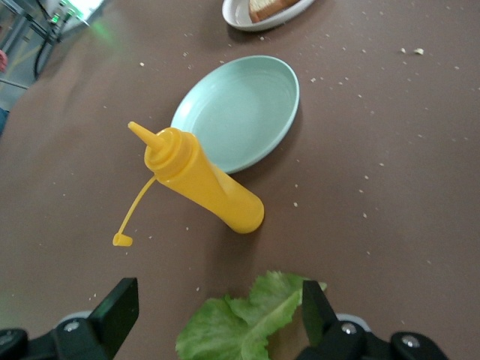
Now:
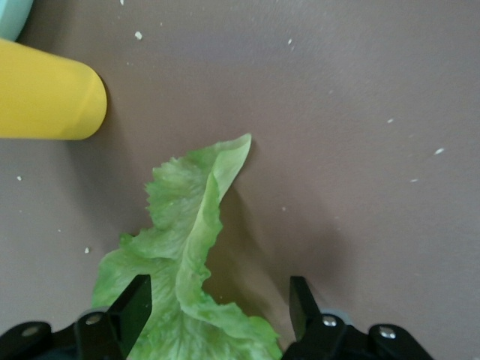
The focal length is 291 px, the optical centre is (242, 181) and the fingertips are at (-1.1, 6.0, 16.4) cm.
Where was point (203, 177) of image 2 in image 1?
[290, 291]
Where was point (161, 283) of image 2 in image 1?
[233, 333]
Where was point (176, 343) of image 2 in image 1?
out of view
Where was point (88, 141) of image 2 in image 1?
[240, 236]
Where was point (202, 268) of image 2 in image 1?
[266, 337]
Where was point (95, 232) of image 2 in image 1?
[207, 282]
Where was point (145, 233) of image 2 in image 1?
[241, 300]
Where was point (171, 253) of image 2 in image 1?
[249, 320]
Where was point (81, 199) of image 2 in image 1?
[213, 260]
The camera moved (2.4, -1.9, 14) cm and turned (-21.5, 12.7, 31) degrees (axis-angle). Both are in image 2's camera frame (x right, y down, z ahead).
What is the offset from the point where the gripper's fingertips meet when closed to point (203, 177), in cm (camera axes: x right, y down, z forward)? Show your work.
In image 1: (290, 291)
Lens distortion: small
Without the rotation = (290, 291) rotated by (21.5, -12.7, -31) degrees = (245, 160)
Parallax in x = 245 - 203 = 42 px
Pixels from centre = 245 - 242 = 3 px
Depth = (focal length * move right - pixels from centre * move ahead) / parallax = (291 * 2.4 - 3 * 14) / 42 = (698.4 - 42) / 42 = 656.4 / 42 = 15.6 cm
Right of the camera = (x - centre x) * depth / focal length = (203 - 242) * 15.6 / 291 = -2.1 cm
Down from the camera = (y - centre y) * depth / focal length = (177 - 181) * 15.6 / 291 = -0.2 cm
Offset = (right, down, depth) - fingertips = (-2.1, -0.2, 15.6) - (-1.1, 6.0, 16.4) = (-1.0, -6.2, -0.8) cm
Between the fingers? no
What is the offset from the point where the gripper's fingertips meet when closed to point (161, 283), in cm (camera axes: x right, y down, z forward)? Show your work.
In image 1: (233, 333)
Lens distortion: small
Without the rotation = (233, 333) rotated by (21.5, -12.7, -31) degrees = (219, 218)
Parallax in y = 218 - 283 = -65 px
Pixels from centre = 218 - 181 = 37 px
Depth = (focal length * move down - pixels from centre * move ahead) / parallax = (291 * (-1.9) - 37 * 14) / (-65) = (-552.9 - 518) / (-65) = -1070.9 / (-65) = 16.5 cm
Right of the camera = (x - centre x) * depth / focal length = (161 - 242) * 16.5 / 291 = -4.6 cm
Down from the camera = (y - centre y) * depth / focal length = (283 - 181) * 16.5 / 291 = 5.8 cm
Offset = (right, down, depth) - fingertips = (-4.6, 5.8, 16.5) - (-1.1, 6.0, 16.4) = (-3.5, -0.2, 0.1) cm
Between the fingers? maybe
